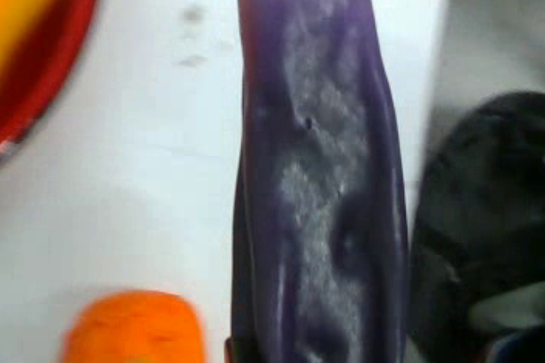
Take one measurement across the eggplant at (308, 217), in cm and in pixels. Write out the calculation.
Physical size: about 3.0 cm
Endpoints: (246, 222), (404, 211)
Size in pixels = sqrt((404 - 246)^2 + (222 - 211)^2) = 158 px
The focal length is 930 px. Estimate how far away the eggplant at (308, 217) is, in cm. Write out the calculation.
Depth = focal length * physical size / size in pixels = 930 * 3.0 / 158 = 17.7 cm
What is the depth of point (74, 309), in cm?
37.6
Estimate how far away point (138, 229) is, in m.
0.382
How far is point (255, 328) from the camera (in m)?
0.181
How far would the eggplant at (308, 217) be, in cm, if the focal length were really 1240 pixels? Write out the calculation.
Depth = focal length * physical size / size in pixels = 1240 * 3.0 / 158 = 23.5 cm
